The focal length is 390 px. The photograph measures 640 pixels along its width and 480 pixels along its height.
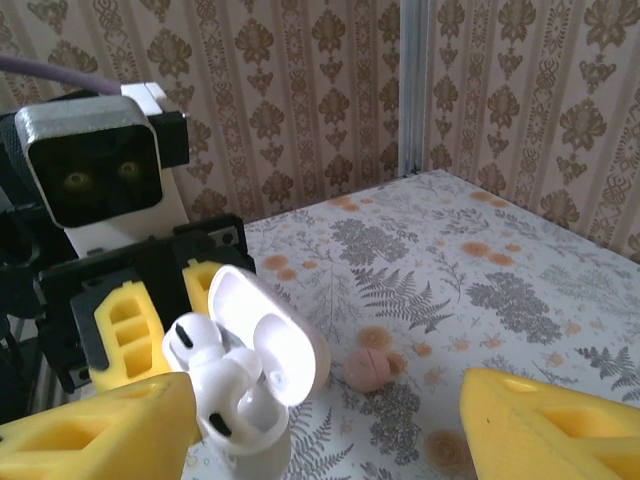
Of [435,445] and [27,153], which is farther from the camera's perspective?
[435,445]

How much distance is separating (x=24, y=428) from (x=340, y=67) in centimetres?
78.2

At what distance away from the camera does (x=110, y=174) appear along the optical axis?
0.476ft

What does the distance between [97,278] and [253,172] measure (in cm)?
63.0

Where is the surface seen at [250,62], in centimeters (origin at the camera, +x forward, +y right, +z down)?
(67.7, -12.6, -30.9)

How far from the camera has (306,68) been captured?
2.376ft

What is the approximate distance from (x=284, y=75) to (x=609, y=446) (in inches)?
29.21

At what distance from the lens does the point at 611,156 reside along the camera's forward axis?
0.53 m

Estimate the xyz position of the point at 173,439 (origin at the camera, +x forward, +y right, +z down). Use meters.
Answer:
(0.082, -0.032, 0.043)

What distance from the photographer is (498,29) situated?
0.62 meters

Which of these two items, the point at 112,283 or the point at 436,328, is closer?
the point at 112,283

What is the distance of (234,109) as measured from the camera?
0.70 m

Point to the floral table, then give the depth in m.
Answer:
[480,270], 0.546 m

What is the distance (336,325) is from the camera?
1.577 feet

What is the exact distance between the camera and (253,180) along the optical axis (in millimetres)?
778

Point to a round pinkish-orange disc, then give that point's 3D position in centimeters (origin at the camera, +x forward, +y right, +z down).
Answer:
(367, 368), at (39.6, 4.5, 13.1)

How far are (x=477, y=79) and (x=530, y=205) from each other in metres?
0.24

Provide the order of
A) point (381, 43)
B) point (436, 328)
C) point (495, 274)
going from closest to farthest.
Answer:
point (436, 328) → point (495, 274) → point (381, 43)

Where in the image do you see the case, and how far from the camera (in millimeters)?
(250, 445), 100 millimeters

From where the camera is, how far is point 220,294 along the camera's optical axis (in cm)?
13.9
